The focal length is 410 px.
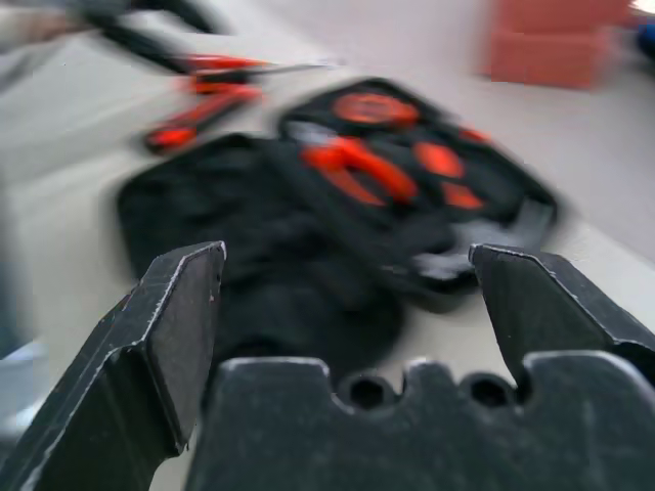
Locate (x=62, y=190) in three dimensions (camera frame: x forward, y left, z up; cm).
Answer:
(37.9, 24.4, 5.0)

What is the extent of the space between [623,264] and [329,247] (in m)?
0.22

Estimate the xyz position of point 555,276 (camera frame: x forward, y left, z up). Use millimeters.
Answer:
(70, -41, -6)

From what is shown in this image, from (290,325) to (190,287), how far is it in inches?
7.19

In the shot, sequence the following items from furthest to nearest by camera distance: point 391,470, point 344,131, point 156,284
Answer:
point 344,131, point 156,284, point 391,470

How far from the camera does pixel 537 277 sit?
75mm

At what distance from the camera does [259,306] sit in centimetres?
26.3

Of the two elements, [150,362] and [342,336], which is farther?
[342,336]

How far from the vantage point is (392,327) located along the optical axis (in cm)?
25.6

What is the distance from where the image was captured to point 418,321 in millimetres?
276

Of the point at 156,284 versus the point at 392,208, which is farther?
the point at 392,208

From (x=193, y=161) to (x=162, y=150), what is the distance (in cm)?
6.2

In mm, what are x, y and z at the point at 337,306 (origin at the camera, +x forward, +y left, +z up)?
(265, -10, -41)

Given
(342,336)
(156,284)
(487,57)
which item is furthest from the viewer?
(487,57)

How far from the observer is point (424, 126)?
35.8 cm

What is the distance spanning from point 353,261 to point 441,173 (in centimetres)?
10.4

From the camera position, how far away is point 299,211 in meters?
0.31

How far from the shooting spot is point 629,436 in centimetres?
4.3

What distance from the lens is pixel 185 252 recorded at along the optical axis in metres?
0.08

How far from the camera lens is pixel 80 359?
5.8 cm

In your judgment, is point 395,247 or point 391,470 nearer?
point 391,470

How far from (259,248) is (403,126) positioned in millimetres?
177

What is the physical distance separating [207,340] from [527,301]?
65 mm
